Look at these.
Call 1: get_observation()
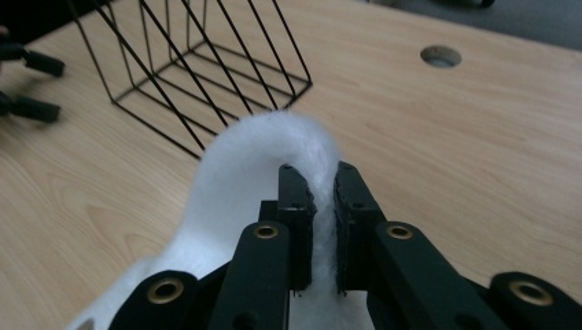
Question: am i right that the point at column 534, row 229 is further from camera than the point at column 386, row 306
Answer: yes

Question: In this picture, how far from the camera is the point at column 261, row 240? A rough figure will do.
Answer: It's about 7 cm away.

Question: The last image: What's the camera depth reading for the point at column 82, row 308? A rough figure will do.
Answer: Looks like 22 cm.

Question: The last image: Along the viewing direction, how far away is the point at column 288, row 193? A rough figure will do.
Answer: It's roughly 9 cm from the lens.

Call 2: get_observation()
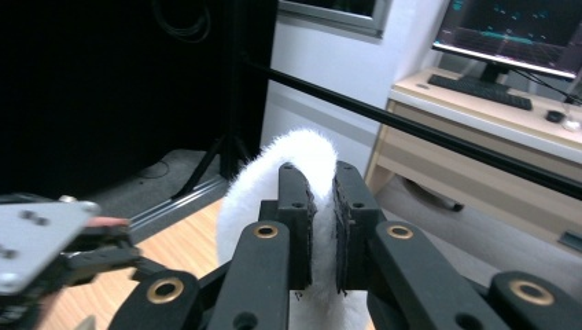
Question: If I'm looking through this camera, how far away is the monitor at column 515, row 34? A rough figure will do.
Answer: Its depth is about 127 cm.

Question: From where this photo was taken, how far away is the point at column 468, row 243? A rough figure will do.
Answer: I'd estimate 157 cm.

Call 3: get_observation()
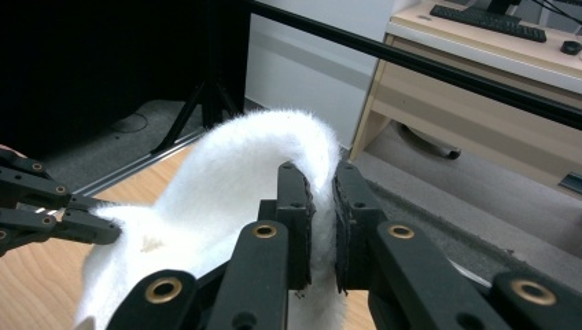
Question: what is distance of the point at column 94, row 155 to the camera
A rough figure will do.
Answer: That's 146 cm.

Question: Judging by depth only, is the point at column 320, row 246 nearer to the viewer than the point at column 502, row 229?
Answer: yes

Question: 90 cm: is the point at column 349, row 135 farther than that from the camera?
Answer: yes

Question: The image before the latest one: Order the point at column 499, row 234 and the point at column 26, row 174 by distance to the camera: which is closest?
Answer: Closer: the point at column 26, row 174

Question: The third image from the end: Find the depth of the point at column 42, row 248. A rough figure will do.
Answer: I'd say 26 cm.

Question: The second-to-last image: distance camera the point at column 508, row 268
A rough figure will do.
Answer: About 146 cm.

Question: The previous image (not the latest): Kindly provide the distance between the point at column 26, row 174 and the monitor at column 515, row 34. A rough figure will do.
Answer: That's roughly 212 cm.

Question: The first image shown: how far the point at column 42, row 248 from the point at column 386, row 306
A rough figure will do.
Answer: They're about 30 cm apart.

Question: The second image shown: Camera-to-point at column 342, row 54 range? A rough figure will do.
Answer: Its depth is about 139 cm.

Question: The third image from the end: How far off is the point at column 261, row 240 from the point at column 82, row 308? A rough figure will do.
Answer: About 24 cm, straight-line.

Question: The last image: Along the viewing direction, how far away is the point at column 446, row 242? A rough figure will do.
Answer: Around 128 cm.

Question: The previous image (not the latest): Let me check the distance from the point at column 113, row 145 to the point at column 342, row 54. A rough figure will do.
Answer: About 119 cm.

